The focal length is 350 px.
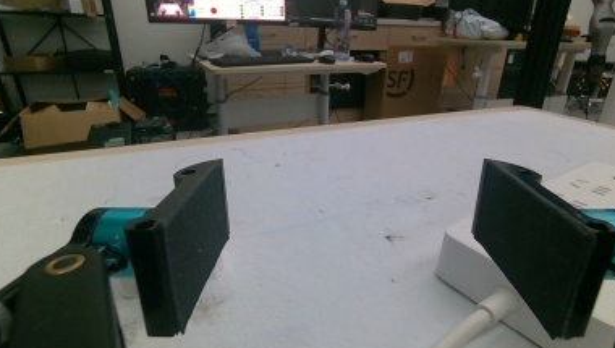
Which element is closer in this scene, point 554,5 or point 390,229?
point 390,229

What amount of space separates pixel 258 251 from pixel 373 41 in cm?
260.0

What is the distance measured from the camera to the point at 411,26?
2596 mm

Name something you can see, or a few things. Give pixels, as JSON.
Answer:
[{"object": "white cable", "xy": [463, 337]}]

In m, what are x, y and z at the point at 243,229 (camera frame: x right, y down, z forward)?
(-0.044, 0.039, 0.247)

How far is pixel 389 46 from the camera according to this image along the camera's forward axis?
259.6 cm

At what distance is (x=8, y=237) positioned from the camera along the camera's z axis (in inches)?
9.29

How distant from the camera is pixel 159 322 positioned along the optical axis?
68mm

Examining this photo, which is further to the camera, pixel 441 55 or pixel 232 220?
pixel 441 55

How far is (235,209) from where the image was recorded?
0.896ft

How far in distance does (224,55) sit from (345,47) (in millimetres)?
590

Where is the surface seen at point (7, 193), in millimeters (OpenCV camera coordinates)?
(-245, 16, 294)

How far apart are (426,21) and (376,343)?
2882 millimetres

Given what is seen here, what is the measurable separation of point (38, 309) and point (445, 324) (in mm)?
168

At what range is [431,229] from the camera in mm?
249

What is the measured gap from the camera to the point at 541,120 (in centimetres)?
55.3

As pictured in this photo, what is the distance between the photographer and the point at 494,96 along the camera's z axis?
252.8 cm

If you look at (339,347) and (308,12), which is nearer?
(339,347)
